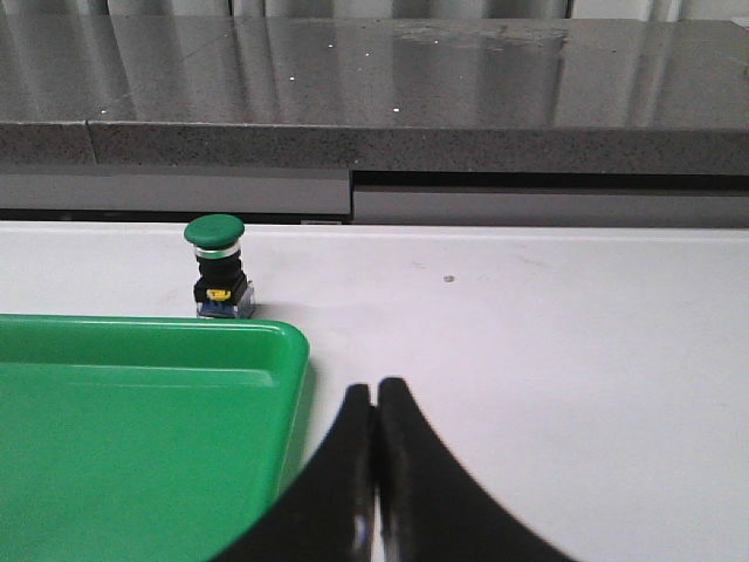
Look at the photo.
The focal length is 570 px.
Q1. to get to the green tray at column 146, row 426, which way does the gripper go and how far on each axis
A1. 13.1 centimetres to the left / 12.9 centimetres down / 17.8 centimetres forward.

Q2. How far would the fingers have to move in a straight line to touch the green button?
A2. 28.0 centimetres.

